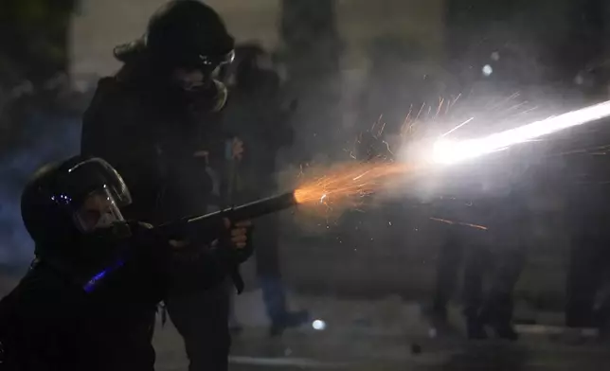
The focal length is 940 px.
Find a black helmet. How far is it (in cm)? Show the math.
Location: (66, 199)
Edges: (26, 228), (112, 167)
Size in pixels = sqrt((112 - 26)**2 + (228 - 167)**2) = 105 px
Real size ~ 31.6 cm
Depth = focal length * real size / size in pixels = 940 * 31.6 / 105 = 282.9 cm
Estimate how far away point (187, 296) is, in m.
3.071
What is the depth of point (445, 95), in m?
3.034
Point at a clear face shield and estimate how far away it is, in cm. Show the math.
Location: (93, 195)
Edges: (72, 167), (115, 223)
Size in pixels = sqrt((115 - 72)**2 + (223 - 167)**2) = 71 px
Real size ~ 20.9 cm
Depth = focal length * real size / size in pixels = 940 * 20.9 / 71 = 276.7 cm
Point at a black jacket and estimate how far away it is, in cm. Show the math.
Location: (154, 142)
Edges: (111, 78), (202, 212)
Size in pixels = sqrt((202 - 111)**2 + (212 - 78)**2) = 162 px
Real size ~ 52.9 cm
Depth = focal length * real size / size in pixels = 940 * 52.9 / 162 = 307.0 cm
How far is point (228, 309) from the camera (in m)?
3.127
